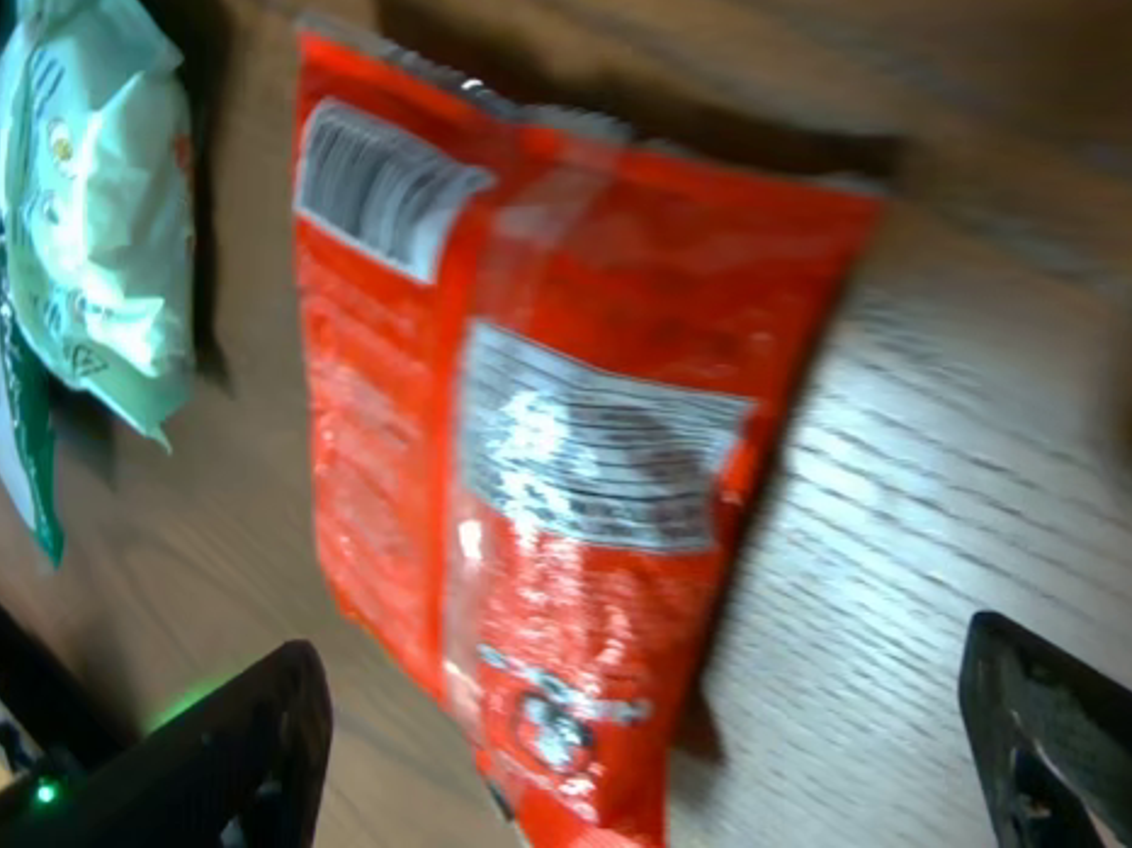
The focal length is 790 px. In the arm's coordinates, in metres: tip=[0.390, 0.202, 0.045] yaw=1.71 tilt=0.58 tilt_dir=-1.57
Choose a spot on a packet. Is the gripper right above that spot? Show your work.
Packet: at (88, 93)
Where the gripper would land: (798, 515)
Error right in the picture ≈ -0.152 m
Error up in the picture ≈ 0.070 m
Picture right, in the arm's axes = (cos(yaw), sin(yaw)) = (cos(1.71), sin(1.71)) = (-0.139, 0.990)
Picture up, in the arm's axes = (-sin(yaw), cos(yaw)) = (-0.990, -0.139)
Move = error right × picture right + error up × picture up = -0.152 × (-0.139, 0.990) + 0.070 × (-0.990, -0.139) = (-0.048, -0.160) m
Target = tip + move = (0.390, 0.202) + (-0.048, -0.160) = (0.342, 0.042) m
Distance to move = √((-0.048)² + (-0.160)²) = 0.167 m
Lined up (within 0.02 m)? 0.167 ≥ 0.02, so no
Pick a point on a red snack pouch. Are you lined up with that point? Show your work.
Red snack pouch: at (569, 285)
Where the gripper would land: (798, 515)
Error right in the picture ≈ -0.025 m
Error up in the picture ≈ 0.043 m
Picture right, in the arm's axes = (cos(yaw), sin(yaw)) = (cos(1.71), sin(1.71)) = (-0.139, 0.990)
Picture up, in the arm's axes = (-sin(yaw), cos(yaw)) = (-0.990, -0.139)
Move = error right × picture right + error up × picture up = -0.025 × (-0.139, 0.990) + 0.043 × (-0.990, -0.139) = (-0.039, -0.031) m
Target = tip + move = (0.390, 0.202) + (-0.039, -0.031) = (0.351, 0.171) m
Distance to move = √((-0.039)² + (-0.031)²) = 0.050 m
Lined up (within 0.02 m)? 0.050 ≥ 0.02, so no
